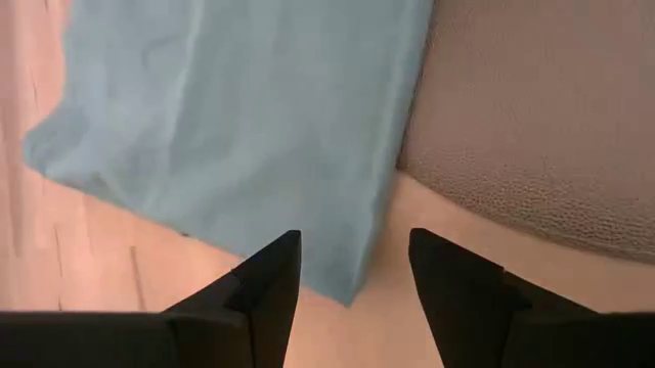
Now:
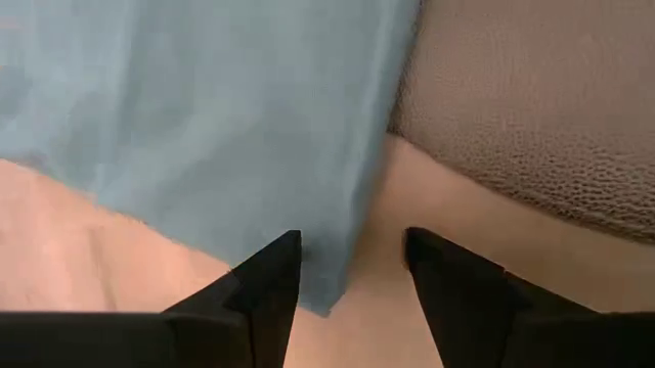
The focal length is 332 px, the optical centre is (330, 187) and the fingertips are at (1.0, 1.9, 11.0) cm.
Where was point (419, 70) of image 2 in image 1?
[419, 119]
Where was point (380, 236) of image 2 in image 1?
[391, 248]
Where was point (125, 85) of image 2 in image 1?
[180, 122]
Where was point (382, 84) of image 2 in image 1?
[394, 119]
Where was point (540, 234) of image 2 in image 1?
[531, 252]
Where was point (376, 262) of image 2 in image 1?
[388, 269]
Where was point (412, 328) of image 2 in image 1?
[417, 329]
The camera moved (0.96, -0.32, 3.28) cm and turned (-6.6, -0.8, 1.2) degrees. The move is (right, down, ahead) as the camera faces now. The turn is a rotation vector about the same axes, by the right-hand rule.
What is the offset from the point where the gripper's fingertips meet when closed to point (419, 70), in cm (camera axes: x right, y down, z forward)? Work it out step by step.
Same point in image 1: (419, 119)
Lens distortion: small
With the camera's turn undone = (419, 119) rotated by (6.6, 0.8, -1.2) degrees = (425, 76)
Shift in x = 425 - 419 = 6 px, too small to triangulate
Estimated depth ≈ 9.9 cm
Right of the camera = (x - centre x) × depth / focal length = (419 - 330) × 9.9 / 332 = 2.7 cm
Down from the camera = (y - centre y) × depth / focal length = (70 - 187) × 9.9 / 332 = -3.5 cm
From the fingertips = (right, down, depth) - fingertips = (2.7, -3.5, 9.9) - (1.0, 1.9, 11.0) = (1.7, -5.4, -1.1) cm
Between the fingers? no
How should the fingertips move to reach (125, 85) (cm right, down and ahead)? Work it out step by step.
Same point in image 1: (180, 122)
Lens distortion: small
With the camera's turn undone = (180, 122) rotated by (6.6, 0.8, -1.2) degrees = (179, 85)
Shift in x = 179 - 125 = 54 px
Pixels from centre = 179 - 330 = -151 px
Depth = (focal length × move right - pixels from centre × move ahead) / shift = (332 × 0.96 - (-151) × 3.28) / 54 = (318.72 - (-495.28)) / 54 = 814 / 54 = 15.1 cm
Right of the camera = (x - centre x) × depth / focal length = (125 - 330) × 15.1 / 332 = -9.3 cm
Down from the camera = (y - centre y) × depth / focal length = (85 - 187) × 15.1 / 332 = -4.6 cm
From the fingertips = (right, down, depth) - fingertips = (-9.3, -4.6, 15.1) - (1.0, 1.9, 11.0) = (-10.3, -6.5, 4.1) cm
Between the fingers? no
